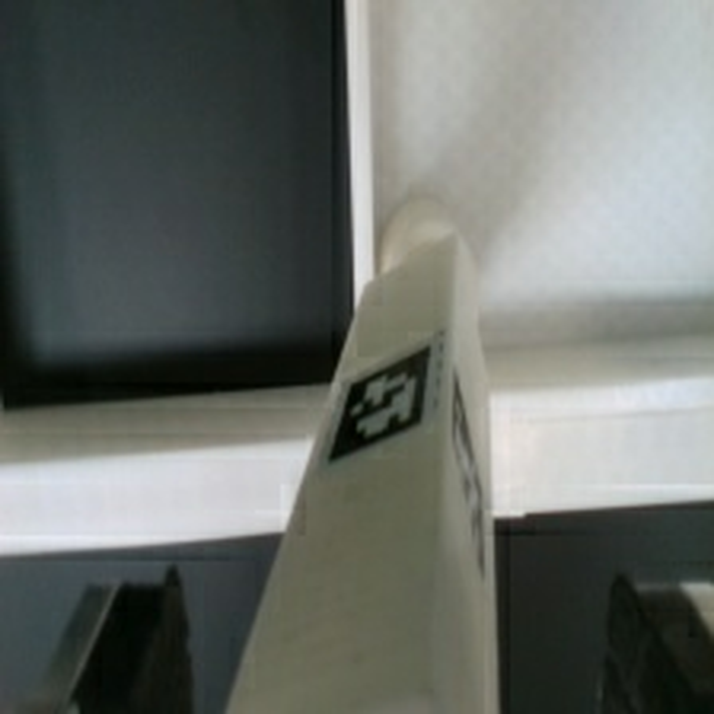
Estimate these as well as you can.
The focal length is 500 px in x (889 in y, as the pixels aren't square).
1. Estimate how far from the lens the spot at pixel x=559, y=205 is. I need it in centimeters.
19.3 cm
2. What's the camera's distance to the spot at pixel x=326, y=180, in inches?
7.4 in
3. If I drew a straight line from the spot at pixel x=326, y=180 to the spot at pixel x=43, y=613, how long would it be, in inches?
6.5 in
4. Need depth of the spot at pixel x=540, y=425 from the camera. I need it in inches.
7.1 in
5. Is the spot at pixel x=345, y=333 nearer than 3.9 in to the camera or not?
nope
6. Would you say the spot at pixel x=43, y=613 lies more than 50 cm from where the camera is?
nope
